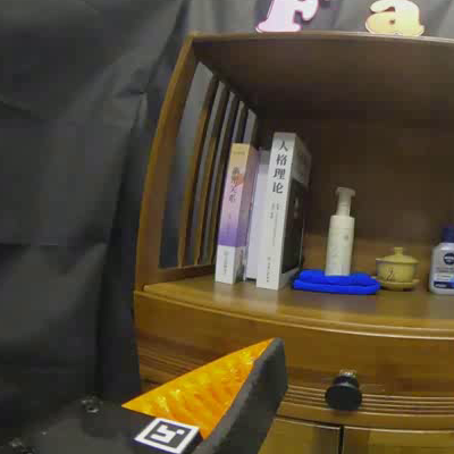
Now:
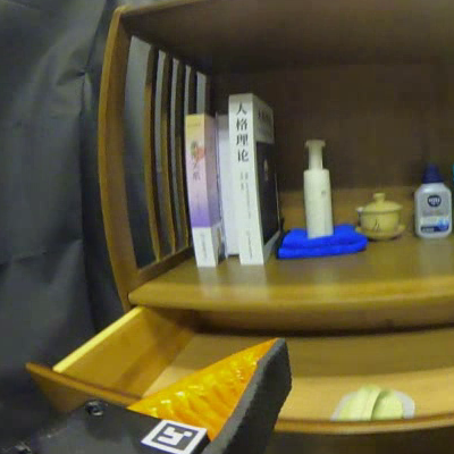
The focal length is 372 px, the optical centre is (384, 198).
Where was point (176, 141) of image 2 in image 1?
[220, 164]
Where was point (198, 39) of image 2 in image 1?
[254, 76]
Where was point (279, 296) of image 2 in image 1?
[287, 312]
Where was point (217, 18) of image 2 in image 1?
[274, 58]
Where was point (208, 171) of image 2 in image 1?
[243, 197]
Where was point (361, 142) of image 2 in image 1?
[390, 199]
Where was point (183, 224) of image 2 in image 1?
[210, 241]
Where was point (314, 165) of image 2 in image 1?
[342, 211]
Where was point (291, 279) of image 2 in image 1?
[301, 303]
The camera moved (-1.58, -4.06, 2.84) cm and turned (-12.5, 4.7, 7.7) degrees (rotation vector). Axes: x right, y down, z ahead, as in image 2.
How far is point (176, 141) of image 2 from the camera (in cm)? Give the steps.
In image 1: (220, 164)
Lens distortion: too large to triangulate
Depth by eye ≈ 50.6 cm
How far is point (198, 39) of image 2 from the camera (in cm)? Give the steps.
In image 1: (254, 76)
Lens distortion: too large to triangulate
Depth by eye ≈ 43.9 cm
